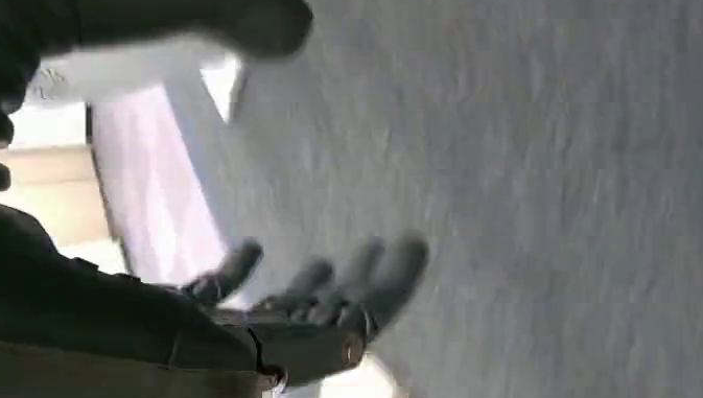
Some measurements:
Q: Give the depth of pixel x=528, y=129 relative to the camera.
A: 607 mm
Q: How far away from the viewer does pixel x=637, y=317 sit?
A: 553 mm
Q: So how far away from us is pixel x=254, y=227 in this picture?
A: 1297 mm
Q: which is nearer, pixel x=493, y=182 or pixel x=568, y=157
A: Pixel x=568, y=157
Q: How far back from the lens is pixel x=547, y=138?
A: 589 mm
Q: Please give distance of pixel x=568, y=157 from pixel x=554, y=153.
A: 19 mm
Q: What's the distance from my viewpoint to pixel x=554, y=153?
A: 587 mm
